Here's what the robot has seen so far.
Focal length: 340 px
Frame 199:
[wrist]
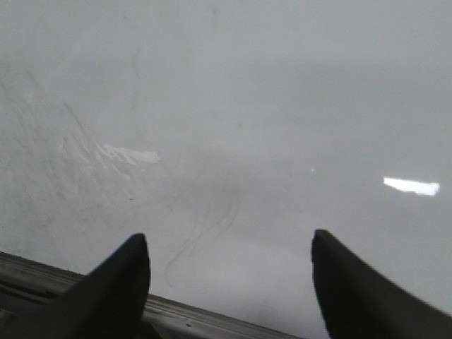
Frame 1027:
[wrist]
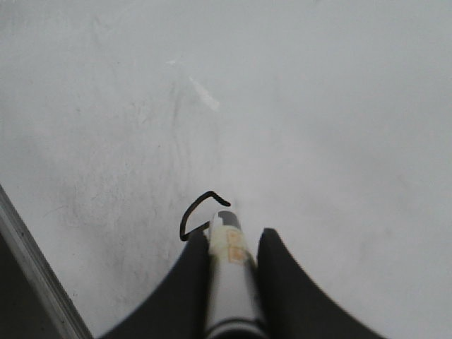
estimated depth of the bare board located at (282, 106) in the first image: 22.2 centimeters.
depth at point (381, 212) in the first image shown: 20.6 centimeters.
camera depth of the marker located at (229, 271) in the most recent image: 8.6 centimeters.
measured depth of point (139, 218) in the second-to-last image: 26.2 centimeters.
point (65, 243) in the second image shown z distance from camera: 24.3 centimeters.
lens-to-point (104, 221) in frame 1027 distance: 23.2 centimeters.
